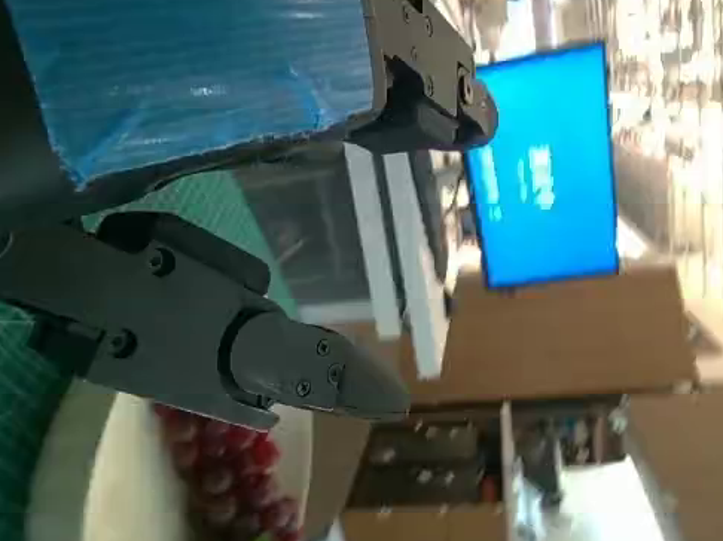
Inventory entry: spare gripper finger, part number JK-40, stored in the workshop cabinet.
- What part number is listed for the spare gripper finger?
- The part number listed is JK-40.
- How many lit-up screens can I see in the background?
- one screen
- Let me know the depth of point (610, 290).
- 3.77 m
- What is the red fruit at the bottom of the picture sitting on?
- a pale plate
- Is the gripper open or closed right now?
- The gripper is open.
